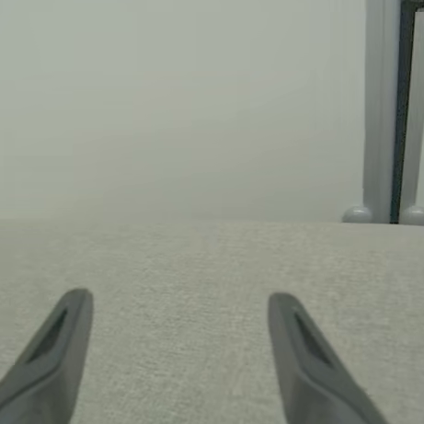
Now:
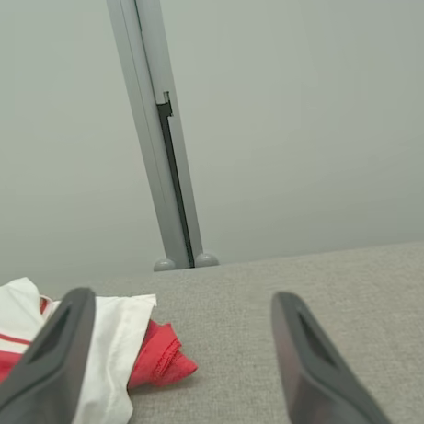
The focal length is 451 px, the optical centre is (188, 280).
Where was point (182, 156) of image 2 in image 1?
[422, 71]
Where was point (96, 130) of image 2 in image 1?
[310, 27]
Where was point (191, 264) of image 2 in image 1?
[393, 218]
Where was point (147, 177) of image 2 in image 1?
[365, 97]
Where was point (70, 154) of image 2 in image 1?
[270, 59]
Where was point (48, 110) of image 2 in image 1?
out of view
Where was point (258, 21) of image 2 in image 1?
out of view
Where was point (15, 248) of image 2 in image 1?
[182, 170]
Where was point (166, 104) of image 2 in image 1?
out of view
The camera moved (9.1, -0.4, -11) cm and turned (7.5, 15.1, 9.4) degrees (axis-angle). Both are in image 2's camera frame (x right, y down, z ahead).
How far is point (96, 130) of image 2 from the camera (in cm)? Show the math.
In image 1: (310, 27)
Lens distortion: small
Without the rotation = (310, 27) rotated by (-7.5, -15.1, -9.4) degrees = (151, 99)
Shift in x = 151 - 96 = 55 px
Pixels from centre = 151 - 188 = -37 px
Depth = (focal length · move right - pixels from centre · move ahead) / shift = (451 · 9.1 - (-37) · (-11)) / 55 = (4104.1 - 407) / 55 = 3697.1 / 55 = 67.2 cm
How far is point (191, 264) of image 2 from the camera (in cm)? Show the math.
In image 1: (393, 218)
Lens distortion: small
Without the rotation = (393, 218) rotated by (-7.5, -15.1, -9.4) degrees = (254, 259)
Shift in x = 254 - 191 = 63 px
Pixels from centre = 254 - 188 = 66 px
Depth = (focal length · move right - pixels from centre · move ahead) / shift = (451 · 9.1 - 66 · (-11)) / 63 = (4104.1 - (-726)) / 63 = 4830.1 / 63 = 76.7 cm
